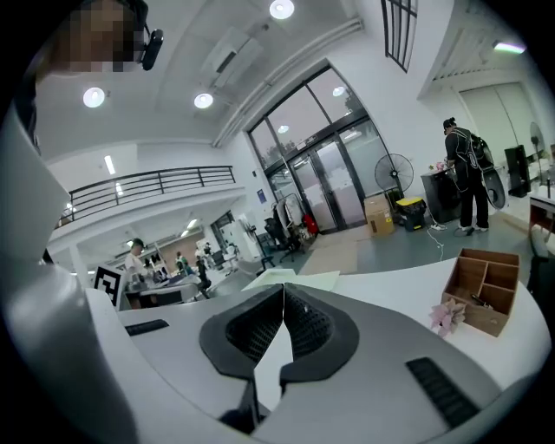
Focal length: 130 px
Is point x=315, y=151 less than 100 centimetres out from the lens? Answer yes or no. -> no
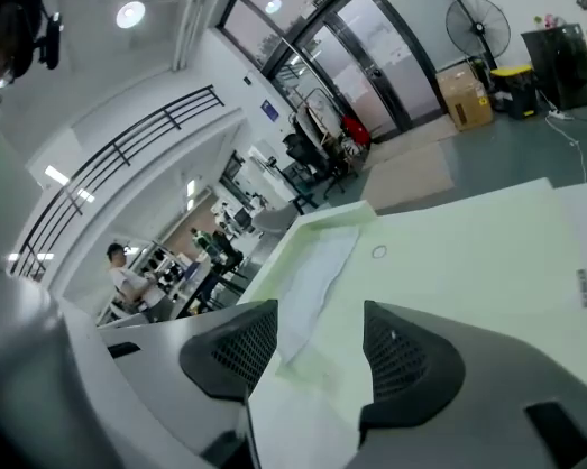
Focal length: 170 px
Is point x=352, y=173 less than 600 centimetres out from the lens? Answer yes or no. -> yes
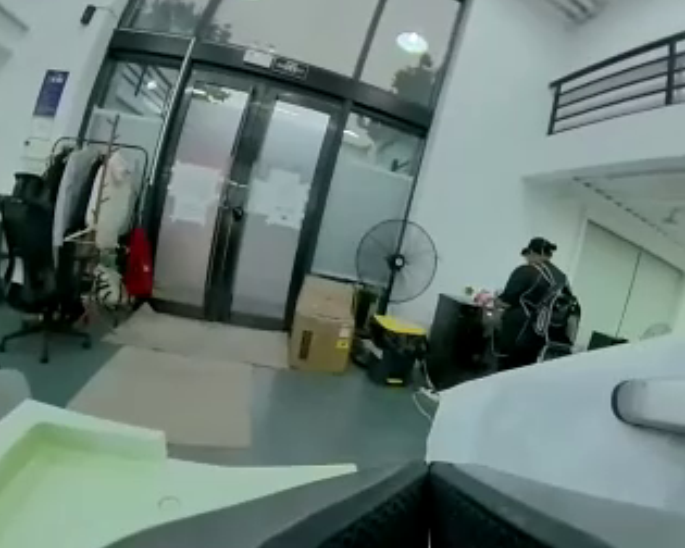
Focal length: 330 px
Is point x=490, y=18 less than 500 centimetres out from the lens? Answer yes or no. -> yes
